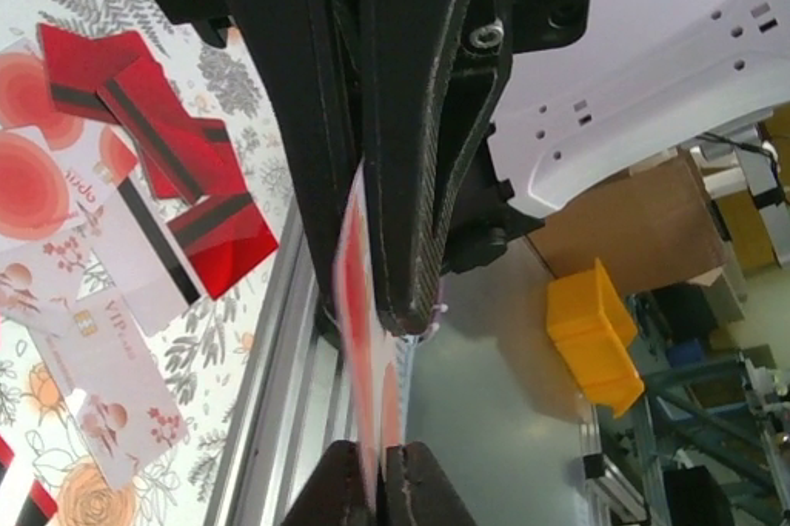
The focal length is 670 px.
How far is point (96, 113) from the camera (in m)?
0.37
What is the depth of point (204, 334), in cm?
37.8
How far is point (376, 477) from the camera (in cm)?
8.4
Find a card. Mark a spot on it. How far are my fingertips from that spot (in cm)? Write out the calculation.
Where the fingertips would meet: at (380, 478), depth: about 9.5 cm
Card: at (99, 362), depth: about 31.5 cm
Forward = object depth - fingertip depth = 31.5 - 9.5 = 22.0 cm
Right of the fingertips: about -12.9 cm
Down from the fingertips: about 2.4 cm
Straight-line distance = sqrt(forward^2 + right^2 + down^2) = sqrt(22.0^2 + (-12.9)^2 + 2.4^2) = 25.6 cm
